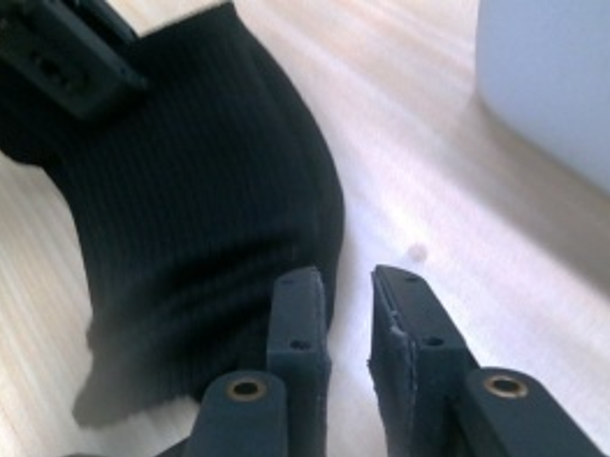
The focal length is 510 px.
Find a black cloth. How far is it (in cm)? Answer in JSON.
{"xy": [198, 182], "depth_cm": 16.4}
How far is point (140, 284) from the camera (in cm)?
15.9
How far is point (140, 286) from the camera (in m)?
0.159
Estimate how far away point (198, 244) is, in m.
0.158
